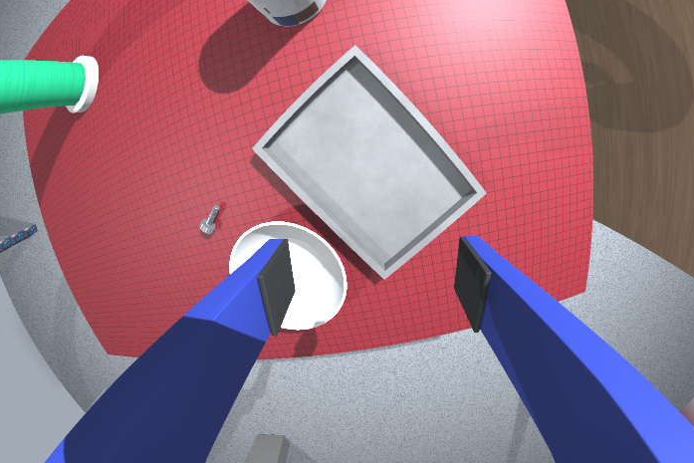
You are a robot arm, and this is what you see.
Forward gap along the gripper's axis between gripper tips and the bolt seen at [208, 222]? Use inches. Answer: Approx. 7 inches.
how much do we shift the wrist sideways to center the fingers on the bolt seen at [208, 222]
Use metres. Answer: 0.20 metres to the left.
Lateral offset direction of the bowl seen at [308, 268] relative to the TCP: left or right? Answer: Left.
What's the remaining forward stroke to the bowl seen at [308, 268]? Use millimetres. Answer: Approx. 196 millimetres.
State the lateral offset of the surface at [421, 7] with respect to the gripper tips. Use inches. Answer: 2 inches to the right.
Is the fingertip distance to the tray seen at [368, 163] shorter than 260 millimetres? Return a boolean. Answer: True
